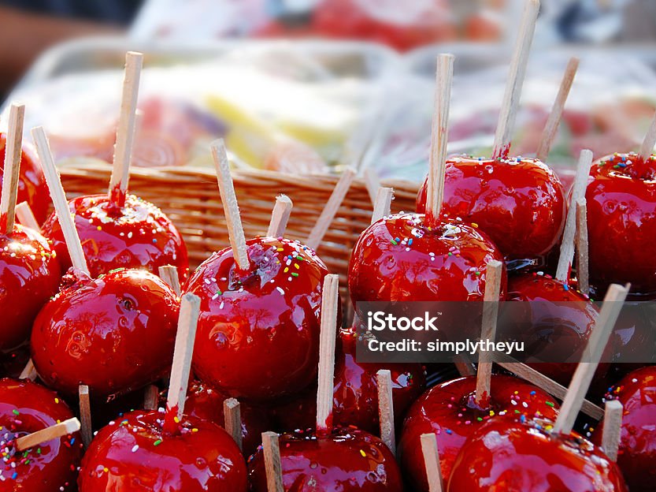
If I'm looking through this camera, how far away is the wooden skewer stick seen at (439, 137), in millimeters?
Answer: 537 millimeters
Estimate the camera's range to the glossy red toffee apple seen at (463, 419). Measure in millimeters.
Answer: 529 millimeters
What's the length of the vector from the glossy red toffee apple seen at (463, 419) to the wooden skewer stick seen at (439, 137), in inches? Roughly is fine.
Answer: 5 inches
